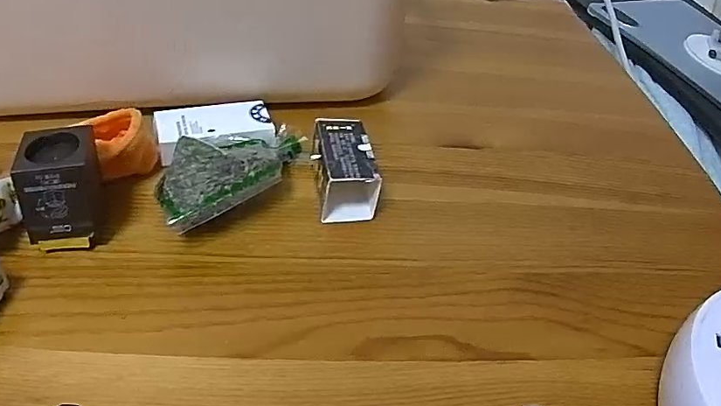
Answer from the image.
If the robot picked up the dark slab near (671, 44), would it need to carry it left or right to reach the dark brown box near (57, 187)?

left

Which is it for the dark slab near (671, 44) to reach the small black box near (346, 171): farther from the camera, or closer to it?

closer

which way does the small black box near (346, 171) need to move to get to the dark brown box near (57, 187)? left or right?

left

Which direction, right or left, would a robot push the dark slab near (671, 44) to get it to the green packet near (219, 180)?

left

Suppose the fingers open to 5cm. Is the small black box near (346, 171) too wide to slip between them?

no

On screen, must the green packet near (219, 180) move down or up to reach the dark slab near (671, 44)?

up

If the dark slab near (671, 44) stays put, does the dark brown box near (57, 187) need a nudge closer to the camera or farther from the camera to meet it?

farther

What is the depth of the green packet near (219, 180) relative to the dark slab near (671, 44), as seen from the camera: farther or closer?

closer

